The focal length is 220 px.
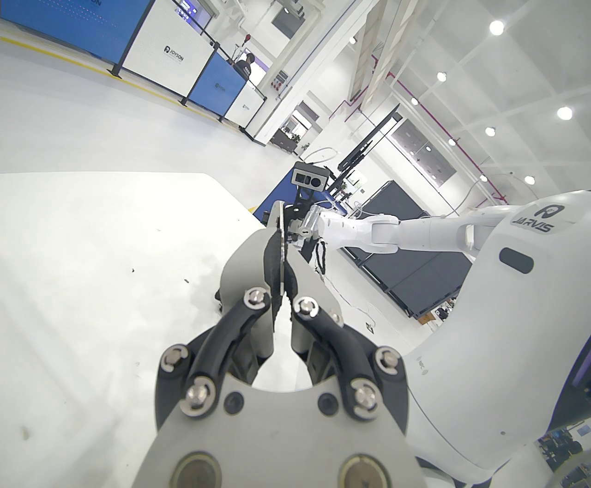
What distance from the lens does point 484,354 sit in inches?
11.89

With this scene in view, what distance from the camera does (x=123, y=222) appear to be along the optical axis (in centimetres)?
41.3

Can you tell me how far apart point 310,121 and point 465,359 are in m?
7.417

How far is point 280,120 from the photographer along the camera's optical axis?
18.431 ft

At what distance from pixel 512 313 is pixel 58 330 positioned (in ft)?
1.900

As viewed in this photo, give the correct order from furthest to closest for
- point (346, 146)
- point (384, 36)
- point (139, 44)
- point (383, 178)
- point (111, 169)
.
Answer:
point (346, 146)
point (383, 178)
point (384, 36)
point (139, 44)
point (111, 169)

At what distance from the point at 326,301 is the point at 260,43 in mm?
7040

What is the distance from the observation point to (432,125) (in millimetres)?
5673

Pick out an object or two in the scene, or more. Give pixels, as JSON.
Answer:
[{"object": "key", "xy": [280, 217]}]

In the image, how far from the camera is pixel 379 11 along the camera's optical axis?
3.797 m

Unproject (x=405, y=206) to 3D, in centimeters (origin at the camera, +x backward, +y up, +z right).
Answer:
(-372.8, 69.8, 210.4)

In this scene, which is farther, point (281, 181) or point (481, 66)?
point (481, 66)

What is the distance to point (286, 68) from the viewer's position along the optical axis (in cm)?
498.1

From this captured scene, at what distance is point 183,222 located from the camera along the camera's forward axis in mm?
547

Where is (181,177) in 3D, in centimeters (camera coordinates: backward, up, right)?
(-70.7, 22.8, -32.6)

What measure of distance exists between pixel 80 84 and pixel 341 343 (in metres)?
3.103

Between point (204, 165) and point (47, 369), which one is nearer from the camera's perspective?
point (47, 369)

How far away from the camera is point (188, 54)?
3243 mm
